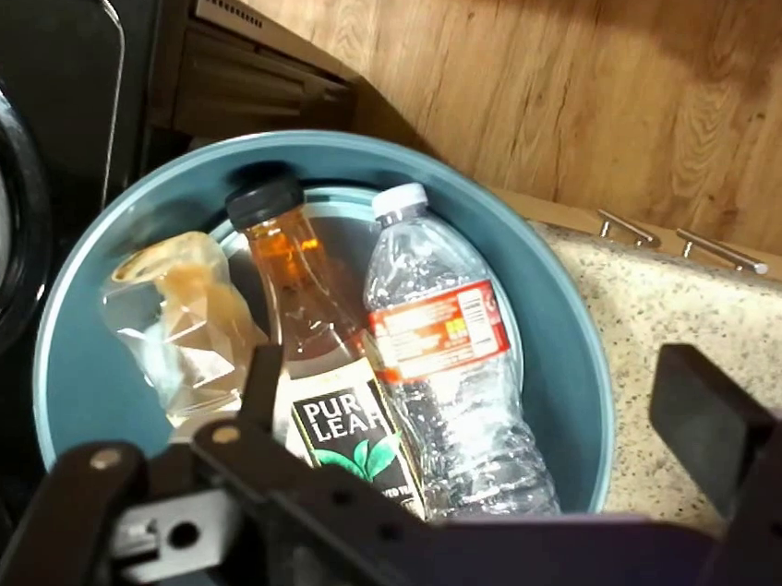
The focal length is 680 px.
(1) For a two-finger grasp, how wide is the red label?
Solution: about 35 millimetres
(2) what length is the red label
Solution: about 59 millimetres
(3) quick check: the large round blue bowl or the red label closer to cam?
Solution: the red label
